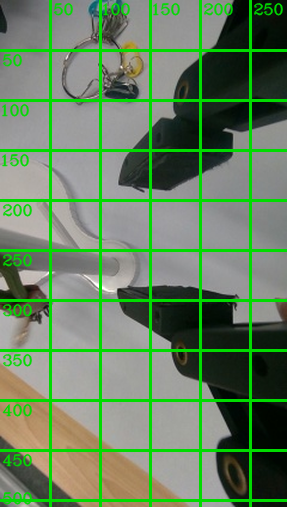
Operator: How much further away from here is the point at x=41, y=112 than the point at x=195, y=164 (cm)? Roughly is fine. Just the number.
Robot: 25
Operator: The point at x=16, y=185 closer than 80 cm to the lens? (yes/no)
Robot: yes
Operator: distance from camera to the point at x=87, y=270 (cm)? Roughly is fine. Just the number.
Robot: 21
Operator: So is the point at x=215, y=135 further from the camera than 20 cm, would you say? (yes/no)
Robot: no
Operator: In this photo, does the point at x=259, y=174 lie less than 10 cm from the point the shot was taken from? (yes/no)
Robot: no
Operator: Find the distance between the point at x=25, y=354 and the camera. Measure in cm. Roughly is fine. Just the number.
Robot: 30
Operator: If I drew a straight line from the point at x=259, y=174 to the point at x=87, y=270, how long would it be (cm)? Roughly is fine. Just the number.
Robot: 20
